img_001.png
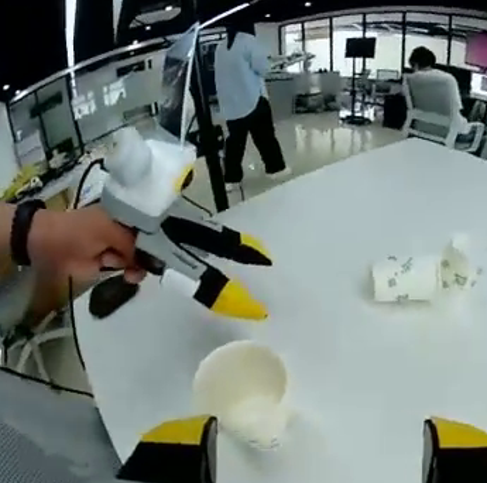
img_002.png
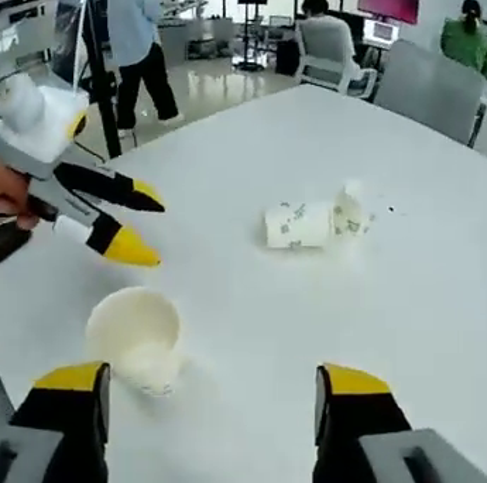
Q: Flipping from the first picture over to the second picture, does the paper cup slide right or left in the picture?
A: left
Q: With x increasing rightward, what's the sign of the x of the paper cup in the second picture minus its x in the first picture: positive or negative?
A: negative
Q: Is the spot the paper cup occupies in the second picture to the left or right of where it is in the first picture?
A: left
